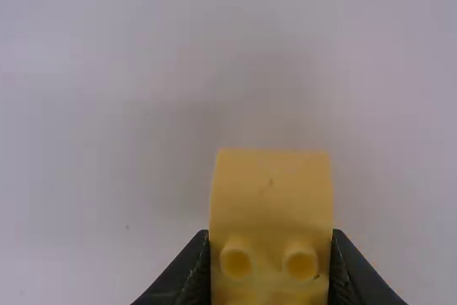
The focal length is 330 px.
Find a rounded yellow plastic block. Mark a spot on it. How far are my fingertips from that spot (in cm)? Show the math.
Where the fingertips would meet: at (265, 249), depth: about 9.5 cm
Rounded yellow plastic block: at (272, 196), depth: about 8.2 cm
Forward = object depth - fingertip depth = 8.2 - 9.5 = -1.3 cm
Right of the fingertips: about 0.2 cm
Down from the fingertips: about -1.8 cm
Total distance = sqrt(forward^2 + right^2 + down^2) = sqrt((-1.3)^2 + 0.2^2 + (-1.8)^2) = 2.2 cm
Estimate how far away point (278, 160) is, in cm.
9.0
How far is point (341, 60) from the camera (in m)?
0.13
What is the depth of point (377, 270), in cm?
14.6
